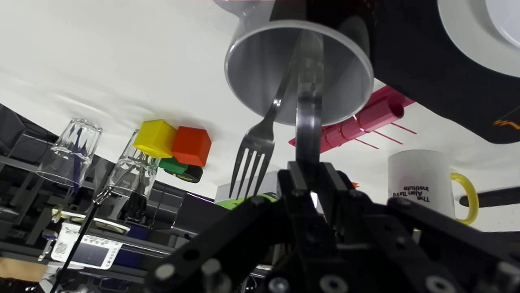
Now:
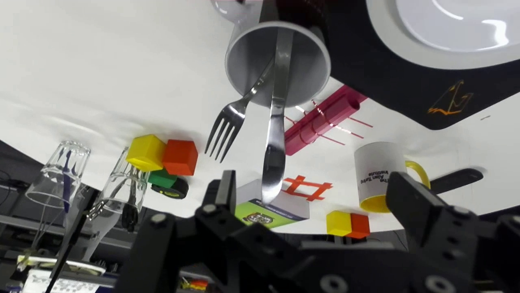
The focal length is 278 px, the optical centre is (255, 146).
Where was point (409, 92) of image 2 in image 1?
[473, 100]
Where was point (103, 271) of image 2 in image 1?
[128, 229]
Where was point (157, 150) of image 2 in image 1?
[166, 137]
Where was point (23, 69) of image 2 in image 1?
[18, 45]
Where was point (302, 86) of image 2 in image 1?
[331, 103]
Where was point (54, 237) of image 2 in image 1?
[88, 189]
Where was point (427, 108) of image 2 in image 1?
[493, 120]
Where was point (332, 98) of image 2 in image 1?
[370, 100]
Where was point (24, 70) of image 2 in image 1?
[19, 46]
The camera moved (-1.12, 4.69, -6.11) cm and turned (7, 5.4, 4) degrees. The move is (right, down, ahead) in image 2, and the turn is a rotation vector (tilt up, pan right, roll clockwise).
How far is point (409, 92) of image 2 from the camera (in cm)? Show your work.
Same point in image 1: (473, 100)
Lens distortion: small
Corrected for the turn = (473, 100) rotated by (-7, -5.4, -4) degrees = (428, 123)
Disparity in y = 123 − 92 = 31 px
Pixels from centre = 123 − 146 = -23 px
Depth = (focal length × move down − pixels from centre × move ahead) ÷ disparity = (278 × 4.69 − (-23) × (-6.11)) ÷ 31 = (1303.82 − 140.53) ÷ 31 = 1163.29 ÷ 31 = 37.5 cm
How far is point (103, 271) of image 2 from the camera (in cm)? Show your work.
Same point in image 1: (128, 229)
Lens distortion: small
Corrected for the turn = (128, 229) rotated by (-7, -5.4, -4) degrees = (96, 284)
Disparity in y = 284 − 271 = 13 px
Pixels from centre = 284 − 146 = 138 px
Depth = (focal length × move down − pixels from centre × move ahead) ÷ disparity = (278 × 4.69 − 138 × (-6.11)) ÷ 13 = (1303.82 − (-843.18)) ÷ 13 = 2147 ÷ 13 = 165.2 cm
